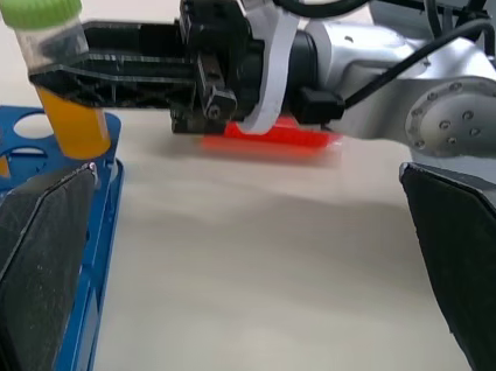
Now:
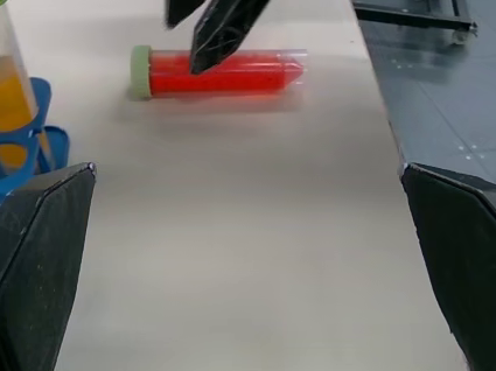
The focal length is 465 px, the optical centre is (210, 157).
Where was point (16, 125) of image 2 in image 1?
[91, 154]
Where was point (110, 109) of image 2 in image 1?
[164, 146]
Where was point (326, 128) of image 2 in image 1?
[363, 190]
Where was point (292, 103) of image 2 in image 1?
[332, 161]
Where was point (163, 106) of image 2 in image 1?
[213, 150]
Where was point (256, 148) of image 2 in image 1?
[298, 201]
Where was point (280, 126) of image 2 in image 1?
[321, 182]
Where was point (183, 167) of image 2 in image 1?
[231, 210]
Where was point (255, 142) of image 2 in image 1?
[297, 195]
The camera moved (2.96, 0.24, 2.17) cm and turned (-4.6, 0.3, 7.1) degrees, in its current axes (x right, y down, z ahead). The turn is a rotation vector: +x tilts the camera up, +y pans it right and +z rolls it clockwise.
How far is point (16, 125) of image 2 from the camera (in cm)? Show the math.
Match in image 1: (91, 154)
Lens distortion: small
Without the rotation = (91, 154) rotated by (4.6, -0.3, -7.1) degrees = (86, 132)
Parallax in x = 86 - 16 = 70 px
Pixels from centre = 86 - 210 = -124 px
Depth = (focal length · move right - pixels from centre · move ahead) / parallax = (465 · 2.96 - (-124) · 2.17) / 70 = (1376.4 - (-269.08)) / 70 = 1645.48 / 70 = 23.5 cm
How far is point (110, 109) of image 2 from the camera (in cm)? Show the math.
Match in image 1: (164, 146)
Lens distortion: small
Without the rotation = (164, 146) rotated by (4.6, -0.3, -7.1) degrees = (158, 115)
Parallax in x = 158 - 110 = 48 px
Pixels from centre = 158 - 210 = -52 px
Depth = (focal length · move right - pixels from centre · move ahead) / parallax = (465 · 2.96 - (-52) · 2.17) / 48 = (1376.4 - (-112.84)) / 48 = 1489.24 / 48 = 31.0 cm
